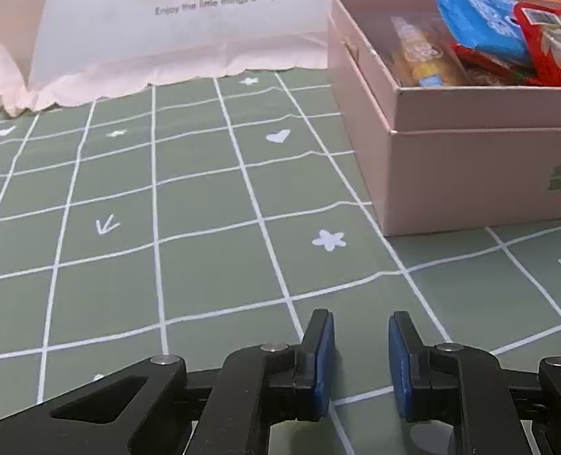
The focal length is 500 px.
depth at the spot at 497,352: 16.0 cm
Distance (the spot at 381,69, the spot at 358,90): 4.8 cm
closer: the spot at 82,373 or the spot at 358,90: The spot at 82,373
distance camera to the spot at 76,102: 37.1 cm
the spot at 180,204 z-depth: 24.6 cm
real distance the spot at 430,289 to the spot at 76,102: 31.4 cm
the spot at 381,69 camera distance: 19.7 cm
